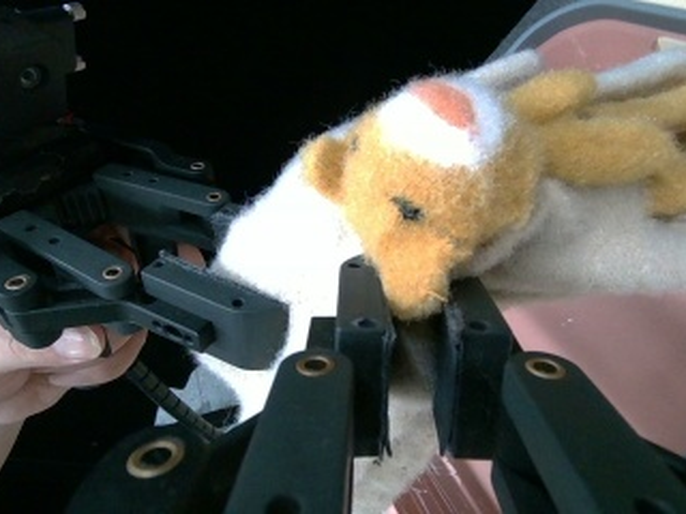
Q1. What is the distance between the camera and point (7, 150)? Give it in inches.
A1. Around 6 in

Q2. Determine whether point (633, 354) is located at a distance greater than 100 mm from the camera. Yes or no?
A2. Yes

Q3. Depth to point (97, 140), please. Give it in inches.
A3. Around 7 in

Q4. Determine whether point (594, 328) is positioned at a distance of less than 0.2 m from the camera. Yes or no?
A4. No

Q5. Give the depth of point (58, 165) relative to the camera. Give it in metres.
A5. Around 0.16 m

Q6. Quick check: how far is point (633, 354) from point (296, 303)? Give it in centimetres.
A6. Around 20 cm

